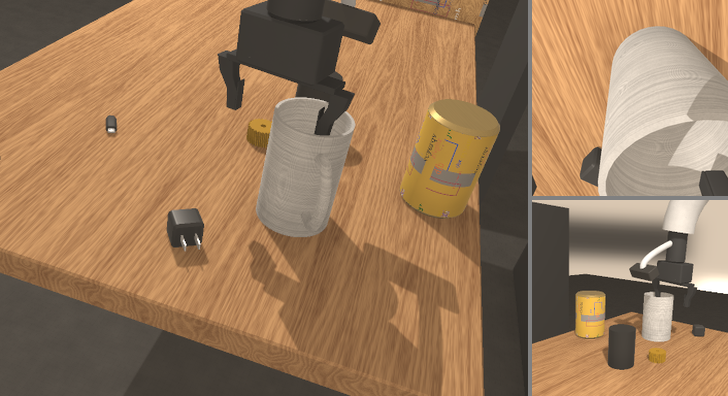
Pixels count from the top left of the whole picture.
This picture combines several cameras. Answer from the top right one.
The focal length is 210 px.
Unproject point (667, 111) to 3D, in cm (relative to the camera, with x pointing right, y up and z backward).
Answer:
(1.2, -0.4, -6.9)

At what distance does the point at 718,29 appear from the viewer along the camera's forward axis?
6.39 inches

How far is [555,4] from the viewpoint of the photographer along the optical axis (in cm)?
14.9

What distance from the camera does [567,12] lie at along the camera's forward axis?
152mm

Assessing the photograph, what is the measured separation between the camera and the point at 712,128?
0.451ft

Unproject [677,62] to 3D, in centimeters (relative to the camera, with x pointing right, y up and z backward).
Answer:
(2.3, 1.7, -9.8)

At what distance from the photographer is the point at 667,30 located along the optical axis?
5.89 inches

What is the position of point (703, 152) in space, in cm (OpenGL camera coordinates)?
(4.7, -3.5, -13.4)

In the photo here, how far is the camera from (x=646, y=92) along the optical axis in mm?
84

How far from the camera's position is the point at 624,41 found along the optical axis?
0.16m

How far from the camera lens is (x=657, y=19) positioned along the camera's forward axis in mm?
157

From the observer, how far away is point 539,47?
16.6 centimetres
